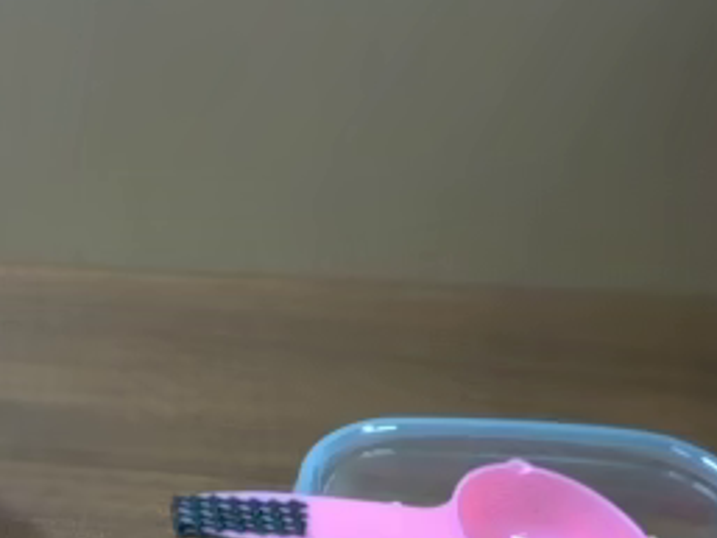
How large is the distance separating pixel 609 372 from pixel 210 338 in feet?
0.78

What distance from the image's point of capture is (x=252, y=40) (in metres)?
0.57

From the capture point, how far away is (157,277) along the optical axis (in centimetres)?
61.8

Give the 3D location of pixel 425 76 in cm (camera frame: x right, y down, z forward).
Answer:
(4.1, -12.2, 58.8)

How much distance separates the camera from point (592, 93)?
59.6cm

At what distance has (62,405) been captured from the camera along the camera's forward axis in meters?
0.47

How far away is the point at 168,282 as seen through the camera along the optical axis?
2.016 ft

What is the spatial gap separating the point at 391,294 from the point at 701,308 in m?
0.21

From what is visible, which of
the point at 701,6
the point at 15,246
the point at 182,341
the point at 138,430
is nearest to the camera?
the point at 138,430

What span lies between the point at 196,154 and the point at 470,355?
0.22 meters

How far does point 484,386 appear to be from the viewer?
20.35 inches

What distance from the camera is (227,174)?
609 millimetres

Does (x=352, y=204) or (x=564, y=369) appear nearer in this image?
(x=564, y=369)

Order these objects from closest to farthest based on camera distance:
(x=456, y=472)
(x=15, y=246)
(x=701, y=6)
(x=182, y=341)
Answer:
1. (x=456, y=472)
2. (x=182, y=341)
3. (x=701, y=6)
4. (x=15, y=246)

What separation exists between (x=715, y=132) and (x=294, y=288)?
0.29m

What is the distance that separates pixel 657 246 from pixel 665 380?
0.13 metres

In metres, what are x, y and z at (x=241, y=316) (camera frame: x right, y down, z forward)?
(-0.076, 0.031, 0.573)

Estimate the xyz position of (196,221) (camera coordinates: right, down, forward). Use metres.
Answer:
(-0.113, -0.032, 0.622)

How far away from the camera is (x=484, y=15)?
57.3 cm

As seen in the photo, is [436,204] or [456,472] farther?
[436,204]

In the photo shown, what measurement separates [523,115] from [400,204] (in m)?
0.10

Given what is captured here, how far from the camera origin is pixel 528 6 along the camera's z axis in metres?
0.57
